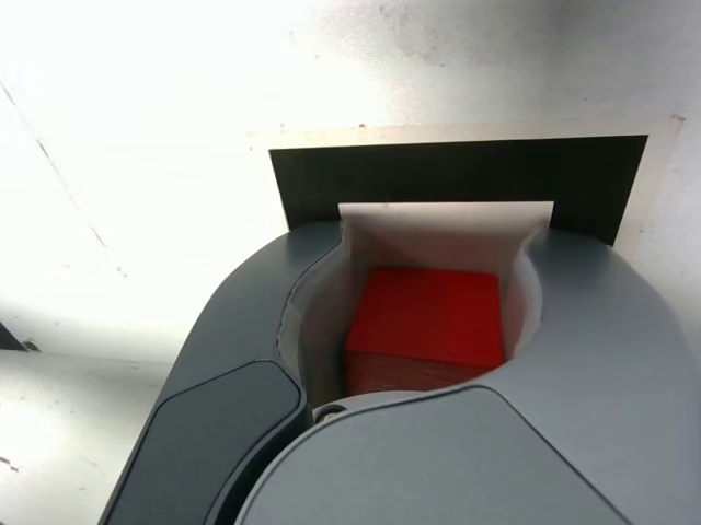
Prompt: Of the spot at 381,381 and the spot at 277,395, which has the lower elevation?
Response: The spot at 381,381

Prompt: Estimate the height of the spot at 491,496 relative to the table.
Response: About 8.6 cm

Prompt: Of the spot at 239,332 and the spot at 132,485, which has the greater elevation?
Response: The spot at 132,485

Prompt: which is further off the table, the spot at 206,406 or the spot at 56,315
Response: The spot at 206,406

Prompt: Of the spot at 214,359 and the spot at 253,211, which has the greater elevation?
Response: The spot at 214,359

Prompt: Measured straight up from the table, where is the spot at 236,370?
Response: About 6.9 cm

